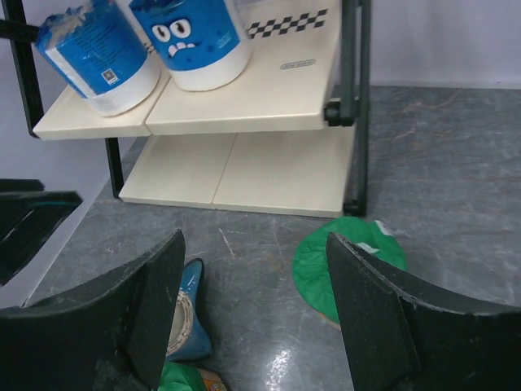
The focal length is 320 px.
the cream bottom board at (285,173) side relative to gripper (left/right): Right
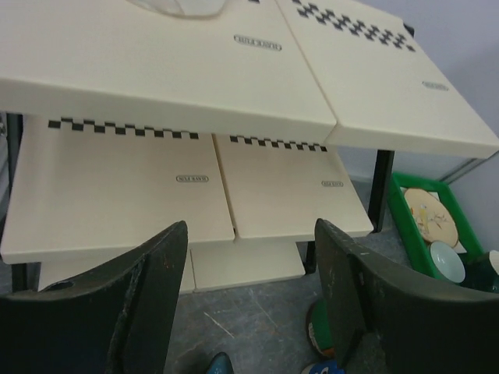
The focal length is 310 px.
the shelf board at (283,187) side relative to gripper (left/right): Right
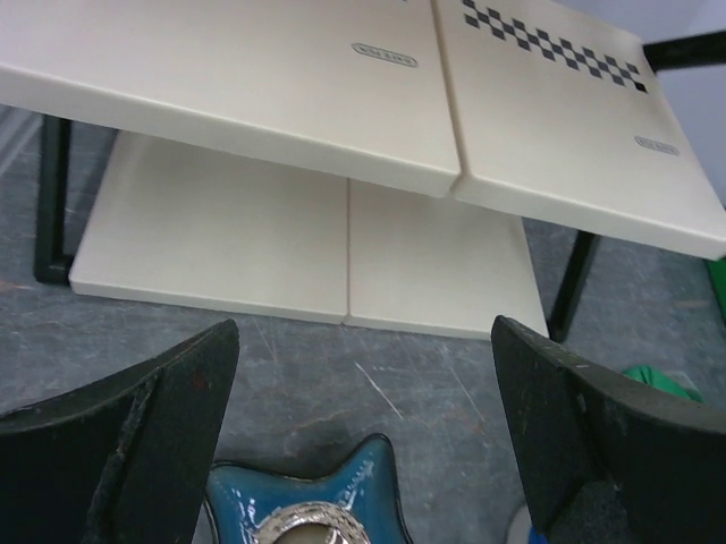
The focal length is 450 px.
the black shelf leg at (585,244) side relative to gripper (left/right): Right
